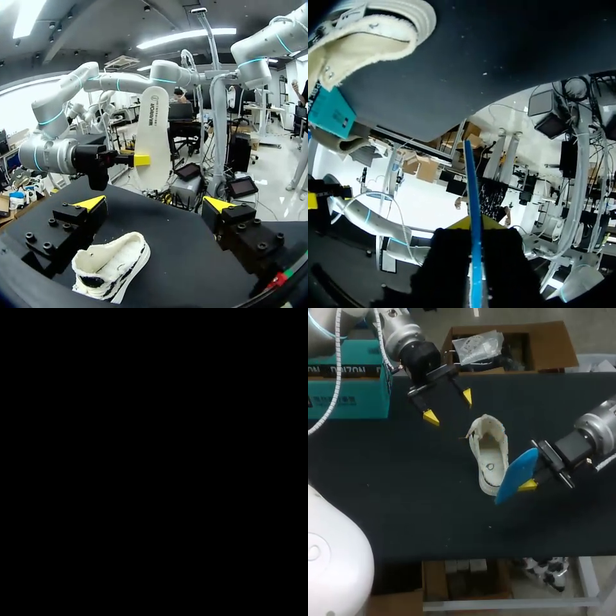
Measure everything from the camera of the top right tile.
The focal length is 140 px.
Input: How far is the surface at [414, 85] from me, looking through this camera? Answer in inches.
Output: About 9.7 inches.
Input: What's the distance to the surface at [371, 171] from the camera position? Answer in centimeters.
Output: That's 276.4 centimeters.
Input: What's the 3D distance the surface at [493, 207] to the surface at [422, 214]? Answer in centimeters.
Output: Just about 217.6 centimeters.
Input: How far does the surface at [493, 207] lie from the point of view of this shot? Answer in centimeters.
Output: Looks like 160.5 centimeters.
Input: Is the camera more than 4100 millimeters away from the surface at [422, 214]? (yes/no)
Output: No.
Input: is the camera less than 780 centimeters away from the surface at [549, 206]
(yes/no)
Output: Yes.
